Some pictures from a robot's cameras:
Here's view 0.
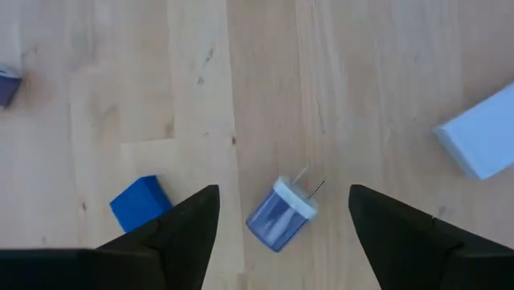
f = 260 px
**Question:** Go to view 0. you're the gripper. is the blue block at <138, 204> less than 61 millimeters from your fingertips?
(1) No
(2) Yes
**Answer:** 1

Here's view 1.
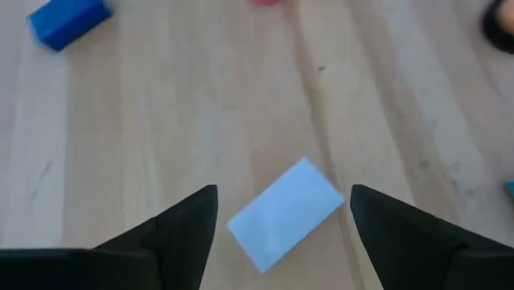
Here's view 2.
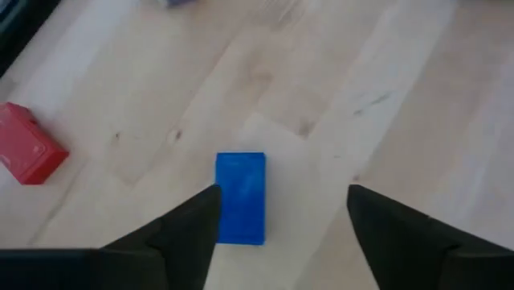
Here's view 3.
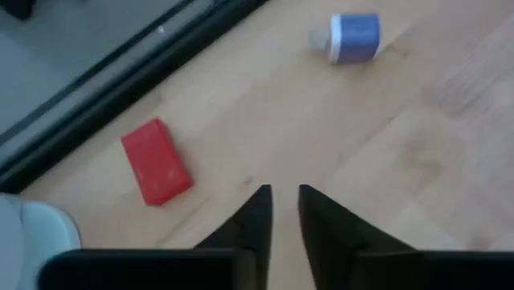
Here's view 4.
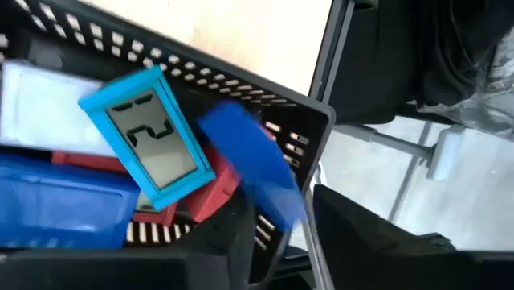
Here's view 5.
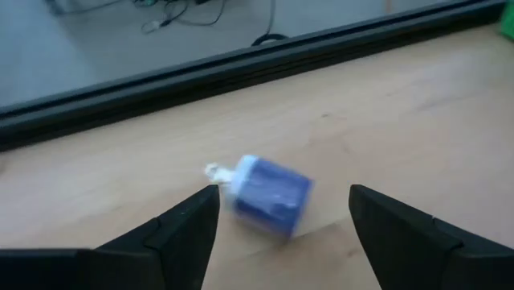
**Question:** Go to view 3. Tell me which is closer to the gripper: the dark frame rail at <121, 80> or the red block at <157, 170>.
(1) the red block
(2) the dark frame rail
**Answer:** 1

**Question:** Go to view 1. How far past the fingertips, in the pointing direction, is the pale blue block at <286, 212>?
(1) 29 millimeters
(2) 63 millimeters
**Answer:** 1

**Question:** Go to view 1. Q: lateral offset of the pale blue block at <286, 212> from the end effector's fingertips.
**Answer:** 5 millimeters to the right

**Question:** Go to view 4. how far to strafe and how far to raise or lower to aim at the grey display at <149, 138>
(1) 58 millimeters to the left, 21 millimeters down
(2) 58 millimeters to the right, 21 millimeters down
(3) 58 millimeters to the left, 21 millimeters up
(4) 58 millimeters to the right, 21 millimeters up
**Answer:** 3

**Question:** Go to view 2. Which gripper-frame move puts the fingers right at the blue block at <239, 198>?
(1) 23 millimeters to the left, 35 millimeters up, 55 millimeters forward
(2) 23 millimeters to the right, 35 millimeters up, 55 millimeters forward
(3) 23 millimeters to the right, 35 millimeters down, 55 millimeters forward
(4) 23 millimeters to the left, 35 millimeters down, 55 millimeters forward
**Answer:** 4

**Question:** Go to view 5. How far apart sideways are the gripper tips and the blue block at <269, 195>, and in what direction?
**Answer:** 5 millimeters to the left

